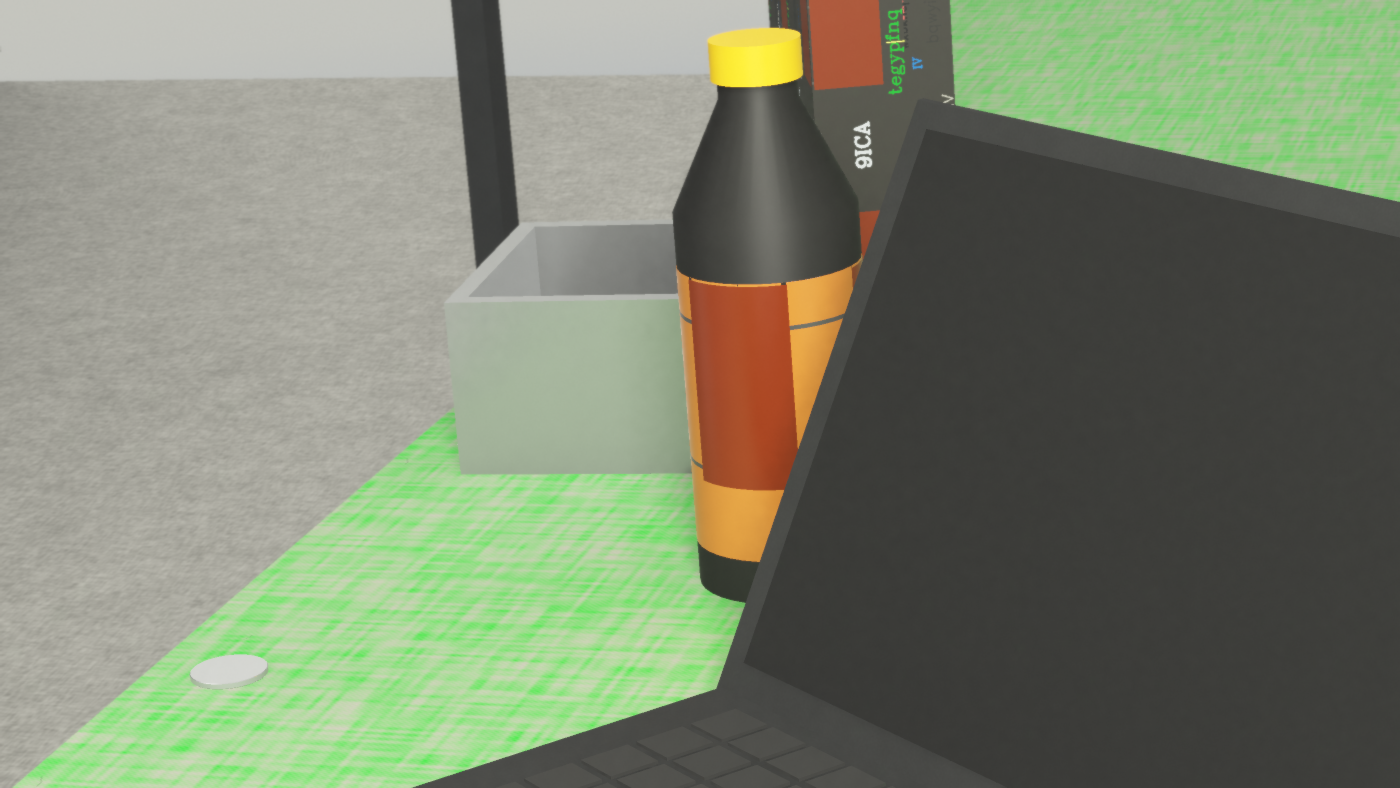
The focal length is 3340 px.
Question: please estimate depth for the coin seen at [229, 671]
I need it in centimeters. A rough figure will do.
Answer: 107 centimetres

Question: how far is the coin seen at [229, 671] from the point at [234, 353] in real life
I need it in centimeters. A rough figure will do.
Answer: 341 centimetres

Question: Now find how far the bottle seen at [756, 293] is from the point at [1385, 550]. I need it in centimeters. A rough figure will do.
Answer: 30 centimetres

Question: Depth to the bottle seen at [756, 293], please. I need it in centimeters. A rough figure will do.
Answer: 107 centimetres

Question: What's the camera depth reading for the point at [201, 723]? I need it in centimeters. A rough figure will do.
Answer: 104 centimetres

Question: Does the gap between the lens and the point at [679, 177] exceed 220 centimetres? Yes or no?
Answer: yes

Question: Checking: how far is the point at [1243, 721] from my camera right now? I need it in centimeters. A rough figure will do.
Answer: 84 centimetres

